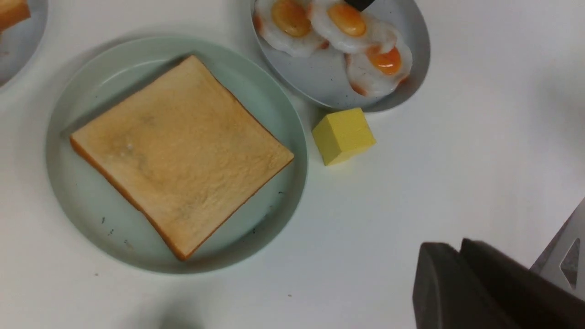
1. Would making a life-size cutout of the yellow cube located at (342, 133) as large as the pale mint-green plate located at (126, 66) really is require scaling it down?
no
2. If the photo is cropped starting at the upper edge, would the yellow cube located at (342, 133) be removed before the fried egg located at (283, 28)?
no
